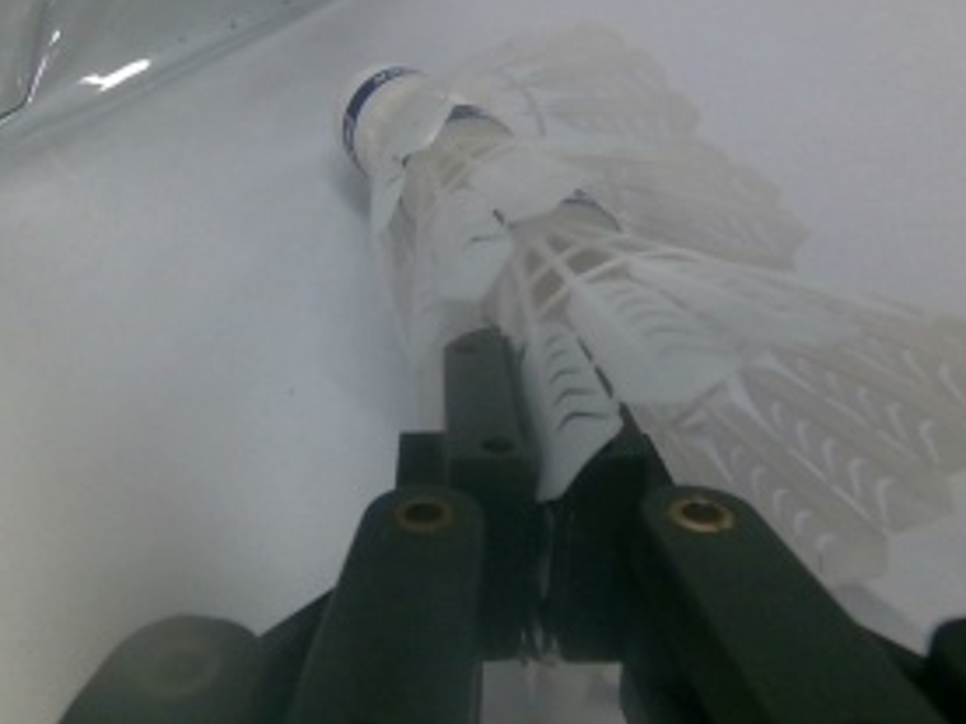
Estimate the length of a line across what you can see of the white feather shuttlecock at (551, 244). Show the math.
Actual size ≈ 12.8 cm
Edge pixels: (358, 88), (902, 528)
Size in pixels = sqrt((902 - 358)^2 + (528 - 88)^2) = 700 px
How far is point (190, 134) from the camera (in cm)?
19.7
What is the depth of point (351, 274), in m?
0.164
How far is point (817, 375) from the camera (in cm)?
11.5
